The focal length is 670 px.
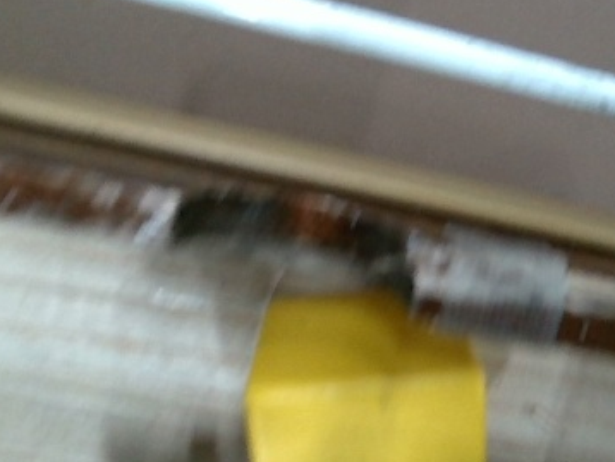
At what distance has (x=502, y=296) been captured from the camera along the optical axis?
4.12 inches

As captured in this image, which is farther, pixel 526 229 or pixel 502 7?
pixel 502 7

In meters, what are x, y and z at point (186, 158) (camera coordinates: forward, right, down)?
(0.129, -0.022, -0.014)

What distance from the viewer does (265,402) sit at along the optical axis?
13.2cm

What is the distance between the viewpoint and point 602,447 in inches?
7.49

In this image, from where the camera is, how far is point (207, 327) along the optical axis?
0.183 m

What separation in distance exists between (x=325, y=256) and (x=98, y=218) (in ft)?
0.125

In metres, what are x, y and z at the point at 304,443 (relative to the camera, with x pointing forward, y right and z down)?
(0.134, 0.000, 0.043)

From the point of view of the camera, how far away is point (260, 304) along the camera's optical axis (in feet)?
0.592

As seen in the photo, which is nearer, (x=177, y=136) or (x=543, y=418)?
(x=177, y=136)

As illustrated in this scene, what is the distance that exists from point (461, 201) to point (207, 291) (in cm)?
7.9

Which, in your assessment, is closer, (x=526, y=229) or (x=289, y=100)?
(x=526, y=229)

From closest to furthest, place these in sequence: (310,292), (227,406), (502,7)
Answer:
(310,292) < (227,406) < (502,7)

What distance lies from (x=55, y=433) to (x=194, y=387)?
43 millimetres

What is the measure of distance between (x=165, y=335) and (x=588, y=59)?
0.674 feet

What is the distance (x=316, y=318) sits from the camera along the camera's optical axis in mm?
152

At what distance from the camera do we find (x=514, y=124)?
282 millimetres

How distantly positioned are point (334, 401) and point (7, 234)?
0.328 ft

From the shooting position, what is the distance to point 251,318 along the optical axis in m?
0.182

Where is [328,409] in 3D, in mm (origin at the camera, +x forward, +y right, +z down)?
(131, 4, 35)

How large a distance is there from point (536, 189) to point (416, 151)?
0.058 m

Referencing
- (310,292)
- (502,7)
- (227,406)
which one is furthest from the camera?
(502,7)

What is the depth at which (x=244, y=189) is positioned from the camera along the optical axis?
119 millimetres
